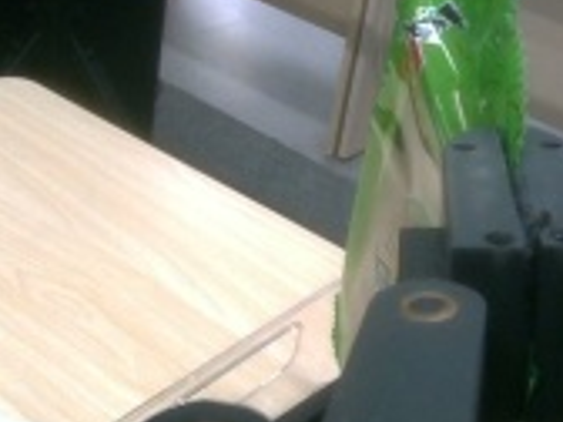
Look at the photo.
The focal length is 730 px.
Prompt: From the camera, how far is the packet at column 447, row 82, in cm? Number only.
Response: 13.7

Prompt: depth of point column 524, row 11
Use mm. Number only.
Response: 1454

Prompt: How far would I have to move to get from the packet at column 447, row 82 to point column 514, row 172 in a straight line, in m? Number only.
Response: 0.046

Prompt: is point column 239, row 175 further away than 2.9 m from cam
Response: no

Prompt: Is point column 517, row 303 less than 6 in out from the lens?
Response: yes

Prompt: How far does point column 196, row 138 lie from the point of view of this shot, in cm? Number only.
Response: 189.8

